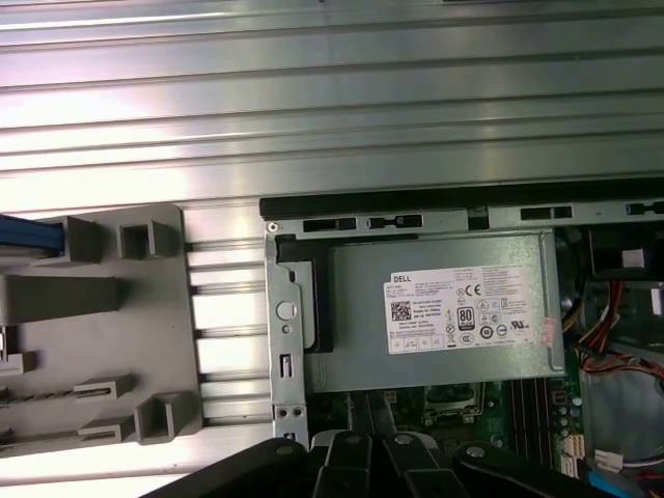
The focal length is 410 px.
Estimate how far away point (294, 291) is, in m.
0.203
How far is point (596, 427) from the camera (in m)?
0.367
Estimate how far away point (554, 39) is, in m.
0.388
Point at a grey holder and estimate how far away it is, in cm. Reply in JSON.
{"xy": [104, 301], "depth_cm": 34.4}
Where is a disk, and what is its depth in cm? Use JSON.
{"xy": [24, 236], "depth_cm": 29.2}
